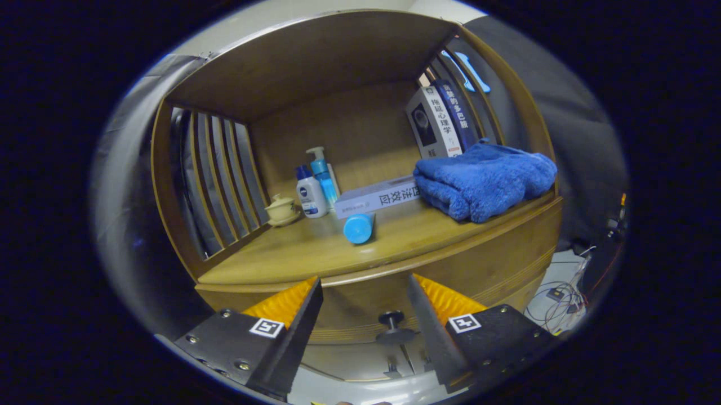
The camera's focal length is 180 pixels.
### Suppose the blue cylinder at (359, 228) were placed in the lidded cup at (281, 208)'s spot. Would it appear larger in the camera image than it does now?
no

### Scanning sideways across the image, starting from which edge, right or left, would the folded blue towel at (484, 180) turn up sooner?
right

